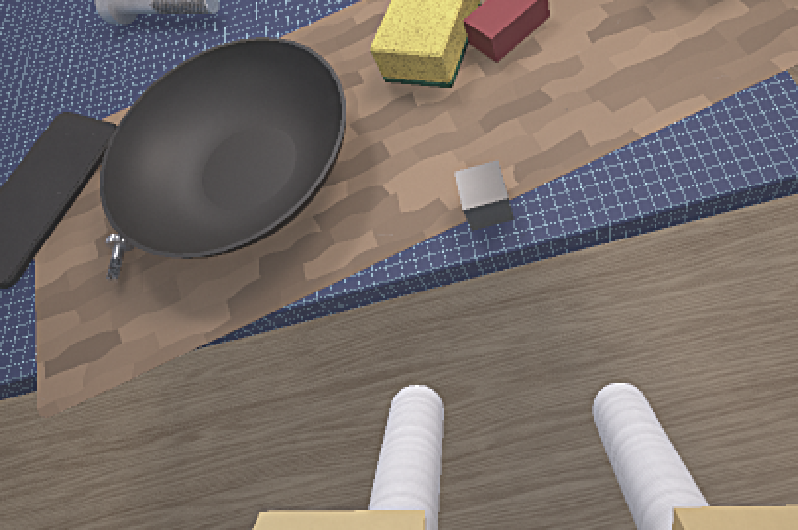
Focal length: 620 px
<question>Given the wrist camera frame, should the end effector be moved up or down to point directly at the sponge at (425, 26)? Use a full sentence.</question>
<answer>In the wrist camera image, pointing straight at the sponge at (425, 26) requires the gripper to move up.</answer>
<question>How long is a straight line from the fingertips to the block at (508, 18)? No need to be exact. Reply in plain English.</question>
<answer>Straight-line range from the fingertips to the block at (508, 18): 39 centimetres.</answer>
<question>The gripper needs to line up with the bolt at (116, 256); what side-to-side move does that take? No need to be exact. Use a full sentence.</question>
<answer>The lateral move that lines the hand up with the bolt at (116, 256) is 26 centimetres to the left.</answer>
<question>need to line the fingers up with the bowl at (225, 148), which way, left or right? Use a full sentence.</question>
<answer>The bowl at (225, 148) is positioned to the gripper's left.</answer>
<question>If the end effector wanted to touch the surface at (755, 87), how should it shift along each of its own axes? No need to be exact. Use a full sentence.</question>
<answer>Using the gripper's own axes, the move from the fingertips to the surface at (755, 87) is 19 centimetres to the right, 6 centimetres up and 32 centimetres forward.</answer>
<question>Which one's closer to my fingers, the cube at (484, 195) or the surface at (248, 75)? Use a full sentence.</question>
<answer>Looking at the cube at (484, 195) and the surface at (248, 75), the one closer to the robot's fingers is the cube at (484, 195).</answer>
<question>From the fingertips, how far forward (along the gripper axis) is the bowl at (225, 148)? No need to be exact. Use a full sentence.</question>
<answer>Ignoring sideways offset, the bowl at (225, 148) is ahead of the fingertips along the approach axis by 38 centimetres.</answer>
